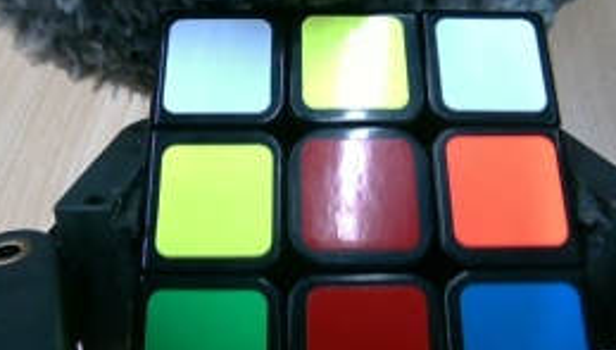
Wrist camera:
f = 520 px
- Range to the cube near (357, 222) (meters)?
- 0.073 meters.
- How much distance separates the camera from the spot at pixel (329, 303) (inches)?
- 2.8 inches.
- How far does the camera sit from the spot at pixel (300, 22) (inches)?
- 3.3 inches.
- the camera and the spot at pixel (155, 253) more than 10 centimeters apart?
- Nope.
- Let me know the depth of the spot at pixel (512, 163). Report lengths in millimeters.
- 75 millimeters.
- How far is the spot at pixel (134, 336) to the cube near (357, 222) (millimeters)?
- 34 millimeters.
